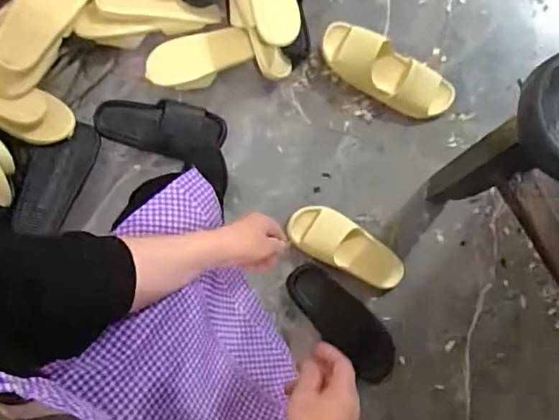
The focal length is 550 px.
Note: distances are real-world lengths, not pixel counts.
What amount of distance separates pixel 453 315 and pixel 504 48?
0.638 metres

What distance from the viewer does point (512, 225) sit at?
120.1 cm

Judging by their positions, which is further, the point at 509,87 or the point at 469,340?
the point at 509,87

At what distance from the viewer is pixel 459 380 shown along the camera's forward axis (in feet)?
3.812

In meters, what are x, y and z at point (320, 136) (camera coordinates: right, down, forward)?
(0.090, -0.164, 1.233)

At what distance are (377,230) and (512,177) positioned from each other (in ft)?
1.202

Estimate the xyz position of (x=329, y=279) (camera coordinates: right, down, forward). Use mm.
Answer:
(106, 147, 1174)

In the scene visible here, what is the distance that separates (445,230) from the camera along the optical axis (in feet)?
3.962

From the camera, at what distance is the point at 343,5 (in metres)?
1.313

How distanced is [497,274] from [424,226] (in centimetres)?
18.3

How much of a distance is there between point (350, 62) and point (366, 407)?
718mm

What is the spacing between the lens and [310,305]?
3.891 feet

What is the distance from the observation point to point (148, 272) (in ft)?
1.840

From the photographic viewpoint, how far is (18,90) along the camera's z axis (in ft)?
3.697

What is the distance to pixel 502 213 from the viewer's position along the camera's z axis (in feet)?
4.019

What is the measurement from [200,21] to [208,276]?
74.8 cm

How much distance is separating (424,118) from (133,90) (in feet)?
2.127

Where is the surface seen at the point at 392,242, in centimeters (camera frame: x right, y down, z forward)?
(24.6, 7.1, 120.7)

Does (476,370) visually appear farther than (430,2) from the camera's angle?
No

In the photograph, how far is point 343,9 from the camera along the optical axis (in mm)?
1324
